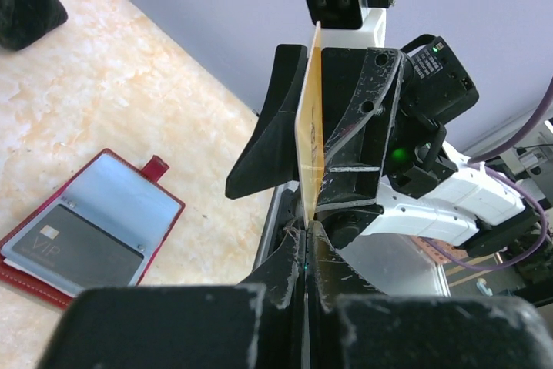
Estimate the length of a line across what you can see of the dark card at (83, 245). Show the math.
Real size ≈ 4.9 cm
Opposite edges: (63, 277), (95, 226)
Size in the image = sqrt((95 - 63)^2 + (277 - 226)^2) = 60 px
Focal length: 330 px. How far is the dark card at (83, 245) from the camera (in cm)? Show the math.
Depth = focal length * real size / size in the image = 330 * 4.9 / 60 = 27.0 cm
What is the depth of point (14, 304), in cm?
23.4
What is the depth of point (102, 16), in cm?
46.1
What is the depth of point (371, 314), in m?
0.032
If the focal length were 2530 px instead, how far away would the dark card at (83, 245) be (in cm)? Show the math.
Depth = focal length * real size / size in the image = 2530 * 4.9 / 60 = 206.6 cm
